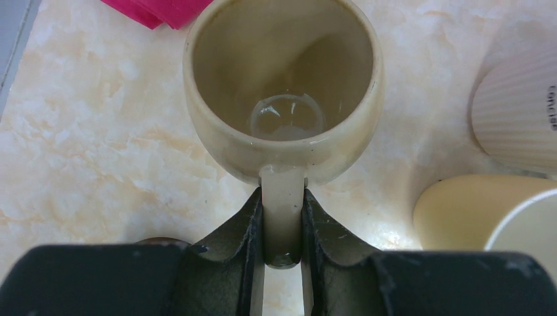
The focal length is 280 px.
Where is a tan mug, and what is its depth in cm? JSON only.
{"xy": [285, 72], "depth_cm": 18.1}
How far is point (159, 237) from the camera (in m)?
0.24
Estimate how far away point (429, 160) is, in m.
0.22
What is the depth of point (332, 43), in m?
0.15
